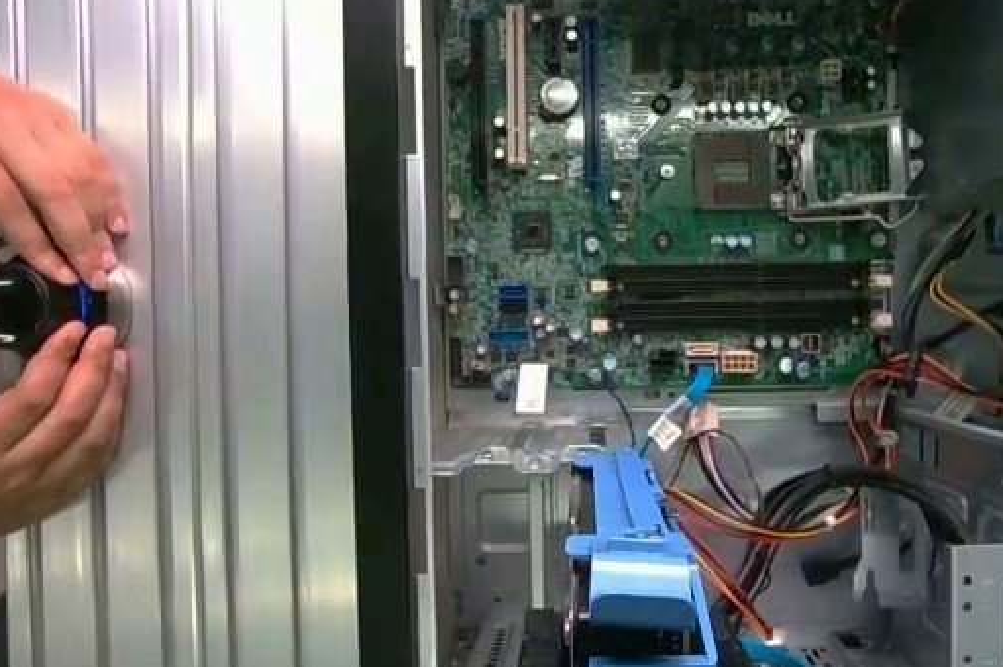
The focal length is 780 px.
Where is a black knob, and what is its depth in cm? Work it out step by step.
Location: (16, 307)
Edges: (18, 352), (46, 279)
Size in pixels = √((46 − 18)² + (352 − 279)²) = 78 px
Real size ≈ 4.1 cm
Distance from the camera = focal length × real size ÷ size in pixels = 780 × 4.1 ÷ 78 = 41.0 cm
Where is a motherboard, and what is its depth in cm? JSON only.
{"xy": [678, 140], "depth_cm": 42.5}
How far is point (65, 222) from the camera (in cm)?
40.8
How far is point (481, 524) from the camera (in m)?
0.447
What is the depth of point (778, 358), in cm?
42.6
